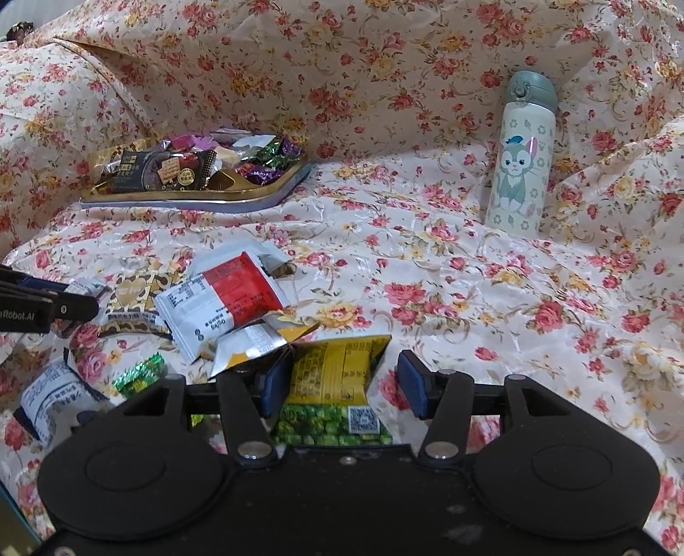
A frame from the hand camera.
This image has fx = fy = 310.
Q1. Give the 3D distance separating the yellow-and-green snack packet seen at (334,377) and the golden tray seen at (193,199).
(A) 250 mm
(B) 957 mm
(C) 489 mm
(D) 127 mm
A1. (A) 250 mm

Q2. Taking 200 mm as the threshold, is the yellow-and-green snack packet seen at (334,377) beyond it from the camera?
(A) Yes
(B) No
A2. (B) No

Q3. What's nearer the camera in this picture, the cat-print bottle seen at (520,158) or the red-and-white packet seen at (227,300)?
(A) the cat-print bottle
(B) the red-and-white packet
A3. (B) the red-and-white packet

Q4. does pixel (570,85) exceed 100 mm in distance from the camera
(A) No
(B) Yes
A4. (B) Yes

